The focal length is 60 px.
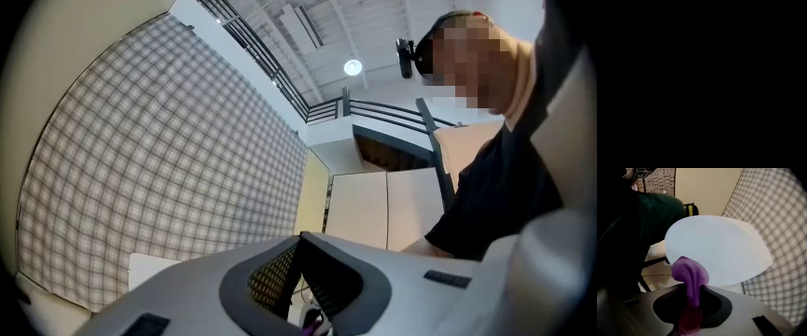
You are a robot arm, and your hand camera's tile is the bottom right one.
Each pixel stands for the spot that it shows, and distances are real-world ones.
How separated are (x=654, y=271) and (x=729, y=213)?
52.61 inches

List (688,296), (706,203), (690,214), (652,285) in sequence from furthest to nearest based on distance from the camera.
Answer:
(706,203) > (690,214) > (652,285) > (688,296)

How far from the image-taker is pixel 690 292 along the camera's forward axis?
0.288 feet

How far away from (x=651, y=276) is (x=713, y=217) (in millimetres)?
718

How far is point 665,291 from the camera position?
0.056 meters

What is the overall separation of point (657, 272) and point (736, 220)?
84.2 cm

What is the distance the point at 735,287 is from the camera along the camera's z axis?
0.648m

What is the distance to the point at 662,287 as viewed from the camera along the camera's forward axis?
39.3cm

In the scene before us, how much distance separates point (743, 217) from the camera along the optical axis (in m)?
0.634

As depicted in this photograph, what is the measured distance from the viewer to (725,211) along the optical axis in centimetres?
94.8

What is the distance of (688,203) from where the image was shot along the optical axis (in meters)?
0.541

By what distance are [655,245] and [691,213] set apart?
0.631 meters

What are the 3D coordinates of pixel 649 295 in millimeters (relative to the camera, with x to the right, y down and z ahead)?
(-59, 50, 40)

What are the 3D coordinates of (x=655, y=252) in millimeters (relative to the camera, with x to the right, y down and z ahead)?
(-575, 0, 577)

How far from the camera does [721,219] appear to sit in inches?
13.31

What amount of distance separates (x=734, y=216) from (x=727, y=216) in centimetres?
18.5

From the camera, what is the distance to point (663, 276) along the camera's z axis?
44.4 centimetres

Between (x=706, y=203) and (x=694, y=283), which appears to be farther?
(x=706, y=203)

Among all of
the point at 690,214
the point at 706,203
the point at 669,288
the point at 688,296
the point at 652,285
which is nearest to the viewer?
the point at 669,288

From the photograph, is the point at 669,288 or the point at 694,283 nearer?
the point at 669,288

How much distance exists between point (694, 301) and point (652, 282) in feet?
1.865

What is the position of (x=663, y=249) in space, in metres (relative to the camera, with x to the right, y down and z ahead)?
(-0.475, -0.032, 0.624)

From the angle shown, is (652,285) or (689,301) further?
(652,285)
